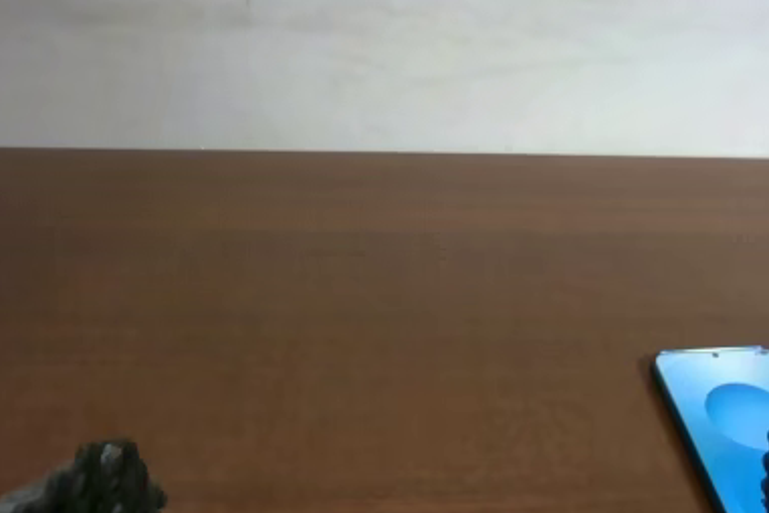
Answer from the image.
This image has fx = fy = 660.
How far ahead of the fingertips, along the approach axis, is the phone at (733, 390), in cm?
Approximately 20.5 cm.
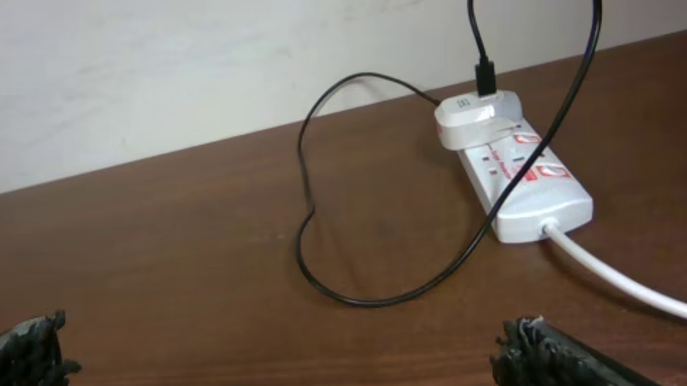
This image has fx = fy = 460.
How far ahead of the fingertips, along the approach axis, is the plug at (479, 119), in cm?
Approximately 29.9 cm.
